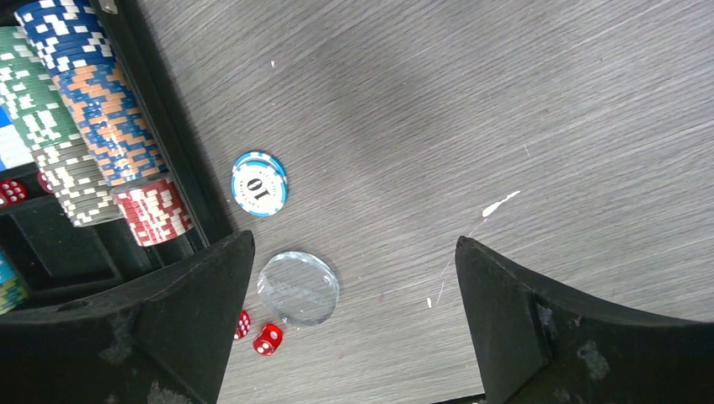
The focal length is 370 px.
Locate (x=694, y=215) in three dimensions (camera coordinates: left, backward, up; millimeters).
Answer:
(-197, -211, -7)

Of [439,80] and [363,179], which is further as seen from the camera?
[363,179]

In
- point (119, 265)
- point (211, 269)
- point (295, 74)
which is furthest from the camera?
point (119, 265)

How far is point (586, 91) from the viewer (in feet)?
0.648

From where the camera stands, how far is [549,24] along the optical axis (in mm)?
189

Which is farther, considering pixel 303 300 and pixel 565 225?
pixel 303 300

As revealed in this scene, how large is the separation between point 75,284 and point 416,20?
32.9 centimetres

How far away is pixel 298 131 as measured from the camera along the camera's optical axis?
23.6 cm

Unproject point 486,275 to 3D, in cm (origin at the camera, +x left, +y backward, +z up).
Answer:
(-4.0, -11.4, -2.3)

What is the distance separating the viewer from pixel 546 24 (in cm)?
18.9

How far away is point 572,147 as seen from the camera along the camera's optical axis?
0.688 ft

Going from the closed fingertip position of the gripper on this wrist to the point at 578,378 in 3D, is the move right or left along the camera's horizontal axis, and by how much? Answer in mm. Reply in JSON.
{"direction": "right", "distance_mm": 44}

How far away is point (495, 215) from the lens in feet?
0.767

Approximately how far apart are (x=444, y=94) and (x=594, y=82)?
79 mm

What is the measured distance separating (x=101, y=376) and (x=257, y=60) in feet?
0.657

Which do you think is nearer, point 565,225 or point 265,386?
point 565,225

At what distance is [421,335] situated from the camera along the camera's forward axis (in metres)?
0.281

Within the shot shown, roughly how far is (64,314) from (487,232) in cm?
22.2

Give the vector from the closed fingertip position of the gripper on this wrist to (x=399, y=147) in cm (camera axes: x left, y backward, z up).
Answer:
(-2.8, -7.9, 5.2)

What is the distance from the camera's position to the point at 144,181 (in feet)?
0.742

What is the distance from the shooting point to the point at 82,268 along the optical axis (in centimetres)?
31.1

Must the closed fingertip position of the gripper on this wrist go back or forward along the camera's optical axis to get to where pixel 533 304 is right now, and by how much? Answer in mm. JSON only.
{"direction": "back", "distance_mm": 65}

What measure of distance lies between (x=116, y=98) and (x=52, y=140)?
0.173 feet

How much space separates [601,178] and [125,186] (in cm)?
28.8

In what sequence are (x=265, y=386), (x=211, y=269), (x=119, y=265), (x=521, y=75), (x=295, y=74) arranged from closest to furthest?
1. (x=211, y=269)
2. (x=521, y=75)
3. (x=295, y=74)
4. (x=119, y=265)
5. (x=265, y=386)

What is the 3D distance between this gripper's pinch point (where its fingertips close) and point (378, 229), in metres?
0.105

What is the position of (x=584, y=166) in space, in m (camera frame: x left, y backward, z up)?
(-0.133, -0.212, 0.022)
